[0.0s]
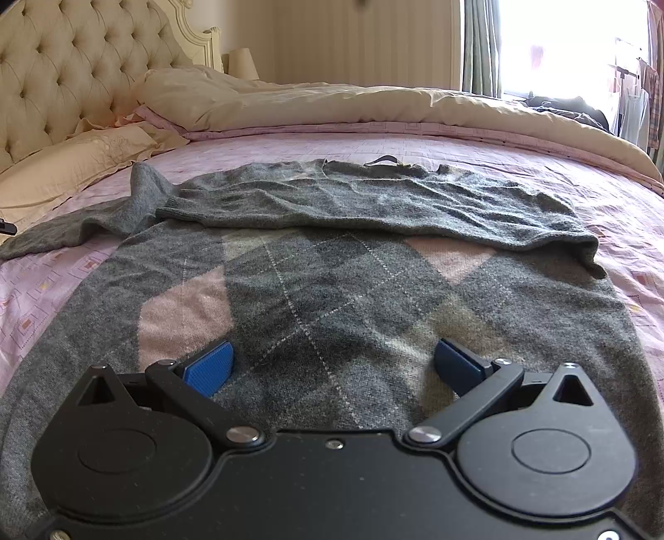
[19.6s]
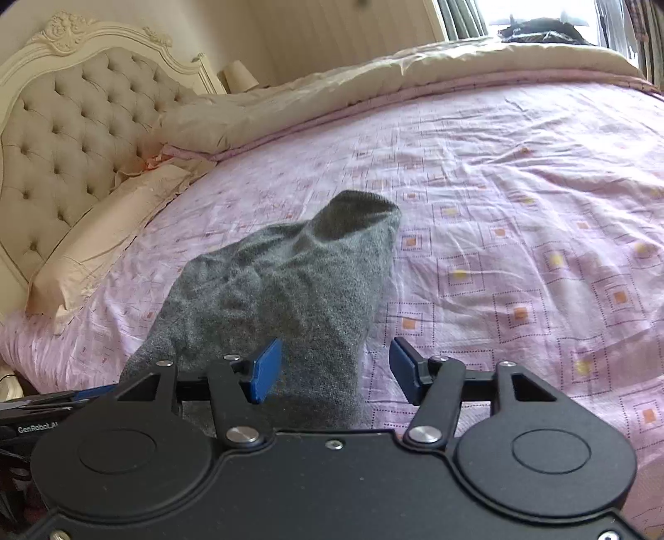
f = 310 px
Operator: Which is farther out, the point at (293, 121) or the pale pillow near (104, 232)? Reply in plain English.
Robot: Looks like the point at (293, 121).
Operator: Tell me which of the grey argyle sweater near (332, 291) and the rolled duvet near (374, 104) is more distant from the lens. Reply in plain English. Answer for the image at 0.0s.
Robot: Looks like the rolled duvet.
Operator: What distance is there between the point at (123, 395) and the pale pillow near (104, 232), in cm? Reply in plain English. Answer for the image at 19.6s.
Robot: roughly 82.2cm
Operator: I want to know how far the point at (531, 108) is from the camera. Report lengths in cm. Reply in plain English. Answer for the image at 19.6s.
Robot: Approximately 41.9cm.
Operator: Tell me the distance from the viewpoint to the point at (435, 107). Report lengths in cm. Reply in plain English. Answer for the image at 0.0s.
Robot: That's 63.1cm.
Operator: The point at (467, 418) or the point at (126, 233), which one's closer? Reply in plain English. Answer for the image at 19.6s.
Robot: I'd say the point at (467, 418).
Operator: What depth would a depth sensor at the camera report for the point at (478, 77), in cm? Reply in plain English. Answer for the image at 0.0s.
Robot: 178.9cm.
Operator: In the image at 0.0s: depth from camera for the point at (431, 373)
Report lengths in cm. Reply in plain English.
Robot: I'd say 12.2cm.
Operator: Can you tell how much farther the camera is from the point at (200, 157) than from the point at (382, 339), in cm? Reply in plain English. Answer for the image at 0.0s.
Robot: Depth difference is 38.9cm.
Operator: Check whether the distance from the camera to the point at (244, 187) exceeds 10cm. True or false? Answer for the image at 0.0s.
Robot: True.
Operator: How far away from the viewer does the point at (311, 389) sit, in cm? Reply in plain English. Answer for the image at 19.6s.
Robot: That's 15.6cm.
